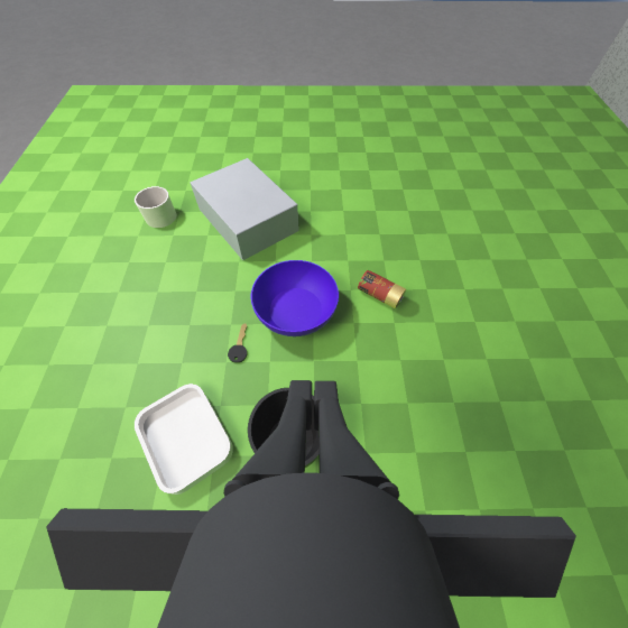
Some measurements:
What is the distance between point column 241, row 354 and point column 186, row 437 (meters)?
0.095
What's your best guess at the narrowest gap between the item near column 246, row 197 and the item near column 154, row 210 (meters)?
0.032
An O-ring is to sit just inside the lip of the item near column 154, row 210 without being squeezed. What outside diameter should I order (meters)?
0.040
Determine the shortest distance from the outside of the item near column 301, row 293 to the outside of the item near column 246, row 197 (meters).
0.054
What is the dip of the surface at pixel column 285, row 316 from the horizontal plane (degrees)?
0
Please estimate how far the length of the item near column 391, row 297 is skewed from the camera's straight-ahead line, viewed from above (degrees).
56
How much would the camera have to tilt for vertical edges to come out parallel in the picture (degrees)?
58
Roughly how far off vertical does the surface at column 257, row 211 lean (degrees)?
90
